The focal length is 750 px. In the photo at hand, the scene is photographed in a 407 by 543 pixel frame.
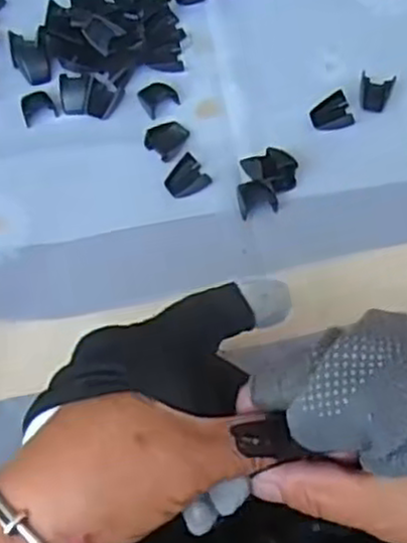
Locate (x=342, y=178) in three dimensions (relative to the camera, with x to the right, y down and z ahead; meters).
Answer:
(0.076, -0.051, 0.413)

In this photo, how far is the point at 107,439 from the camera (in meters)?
0.26

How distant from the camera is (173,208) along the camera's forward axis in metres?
0.41

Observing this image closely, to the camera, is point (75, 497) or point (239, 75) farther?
point (239, 75)

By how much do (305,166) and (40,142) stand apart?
14.9 centimetres

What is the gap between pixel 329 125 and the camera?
1.407 feet

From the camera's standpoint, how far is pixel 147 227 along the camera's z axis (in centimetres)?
40.6

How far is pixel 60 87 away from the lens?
44.3 cm

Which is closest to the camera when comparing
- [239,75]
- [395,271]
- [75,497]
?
[75,497]

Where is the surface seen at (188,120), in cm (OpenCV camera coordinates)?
(-0.8, -8.6, 43.3)

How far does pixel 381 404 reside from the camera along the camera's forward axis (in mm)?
247

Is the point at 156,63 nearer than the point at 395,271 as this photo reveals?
No

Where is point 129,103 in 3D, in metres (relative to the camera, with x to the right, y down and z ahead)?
(-0.043, -0.097, 0.439)

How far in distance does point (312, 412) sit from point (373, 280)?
147mm

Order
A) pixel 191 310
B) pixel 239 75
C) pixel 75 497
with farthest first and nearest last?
pixel 239 75, pixel 191 310, pixel 75 497

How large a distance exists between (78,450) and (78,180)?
196 mm

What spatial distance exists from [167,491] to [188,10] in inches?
12.38

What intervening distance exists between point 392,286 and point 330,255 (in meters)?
0.04

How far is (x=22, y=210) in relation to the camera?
1.343ft

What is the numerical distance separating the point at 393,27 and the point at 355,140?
0.286 ft

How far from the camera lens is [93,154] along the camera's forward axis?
0.42m

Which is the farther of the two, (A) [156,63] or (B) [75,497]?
(A) [156,63]

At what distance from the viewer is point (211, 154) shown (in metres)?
0.42
